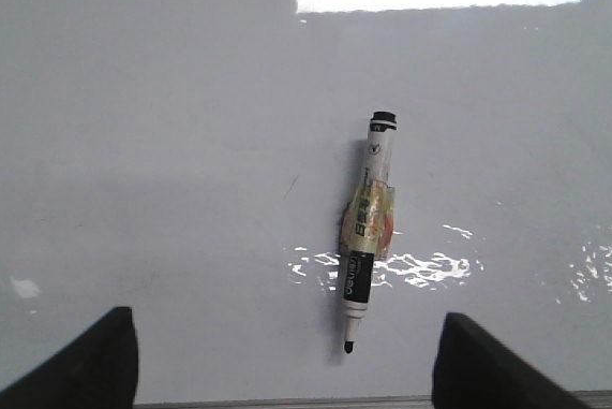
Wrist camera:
**Question:** How far are the tips of the gripper jaws from the marker?
**Answer:** 0.182 m

